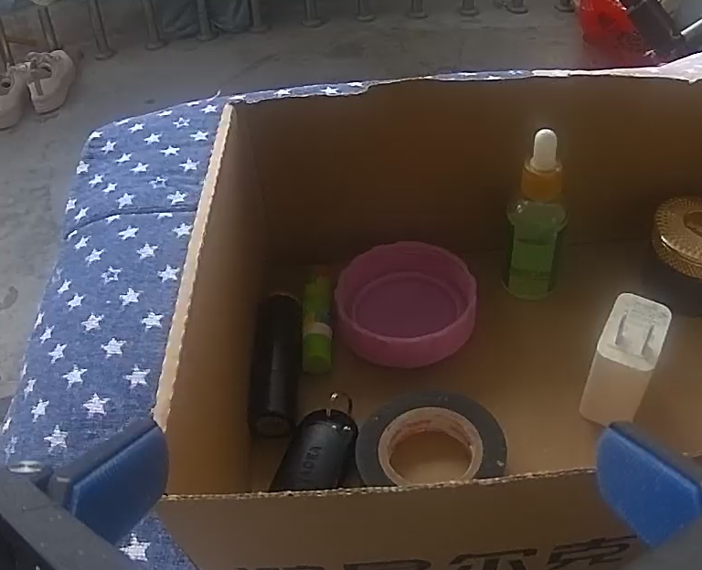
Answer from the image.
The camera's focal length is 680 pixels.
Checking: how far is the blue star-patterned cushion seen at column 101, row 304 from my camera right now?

About 391 mm.

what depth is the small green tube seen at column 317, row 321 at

About 346 mm.

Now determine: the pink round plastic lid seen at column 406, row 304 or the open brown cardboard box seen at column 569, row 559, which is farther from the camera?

The pink round plastic lid.

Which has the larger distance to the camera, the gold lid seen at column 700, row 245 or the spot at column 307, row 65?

The spot at column 307, row 65.

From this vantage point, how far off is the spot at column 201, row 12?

About 1730 mm.

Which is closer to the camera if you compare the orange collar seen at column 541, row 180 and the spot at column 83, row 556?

The spot at column 83, row 556.

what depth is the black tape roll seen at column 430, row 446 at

About 303 mm.

